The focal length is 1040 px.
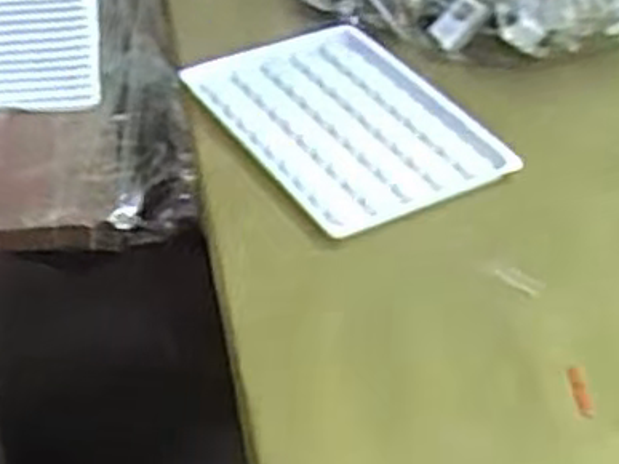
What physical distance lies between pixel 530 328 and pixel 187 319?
2.171ft

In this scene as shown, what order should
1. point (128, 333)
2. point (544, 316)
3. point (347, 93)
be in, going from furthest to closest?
point (128, 333), point (347, 93), point (544, 316)

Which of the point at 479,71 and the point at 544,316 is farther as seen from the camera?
the point at 479,71

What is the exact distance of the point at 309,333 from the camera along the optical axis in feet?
1.184

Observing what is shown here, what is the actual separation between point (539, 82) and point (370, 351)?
199mm

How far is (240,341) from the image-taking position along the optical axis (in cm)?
36.1

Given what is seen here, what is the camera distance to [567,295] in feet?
1.245

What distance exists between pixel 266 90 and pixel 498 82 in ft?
0.366

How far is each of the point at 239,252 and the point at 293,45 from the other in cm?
13.7

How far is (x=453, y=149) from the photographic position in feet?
1.430

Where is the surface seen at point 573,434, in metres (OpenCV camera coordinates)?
(0.084, 0.064, 0.330)

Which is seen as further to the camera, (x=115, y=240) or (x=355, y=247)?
(x=115, y=240)

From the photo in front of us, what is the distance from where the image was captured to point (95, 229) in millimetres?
464

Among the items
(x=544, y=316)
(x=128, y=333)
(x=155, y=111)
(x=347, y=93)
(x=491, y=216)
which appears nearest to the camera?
(x=544, y=316)

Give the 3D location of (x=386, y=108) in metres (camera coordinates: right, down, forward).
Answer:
(0.034, -0.054, 0.459)

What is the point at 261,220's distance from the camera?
0.398 meters

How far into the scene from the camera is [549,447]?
0.325m

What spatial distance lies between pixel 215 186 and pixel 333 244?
0.056m

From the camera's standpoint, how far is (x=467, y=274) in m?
0.381

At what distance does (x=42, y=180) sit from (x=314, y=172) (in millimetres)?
140

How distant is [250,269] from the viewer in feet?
1.246

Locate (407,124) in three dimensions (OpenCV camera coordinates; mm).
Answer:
(42, -47, 452)

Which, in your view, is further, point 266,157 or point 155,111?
point 155,111
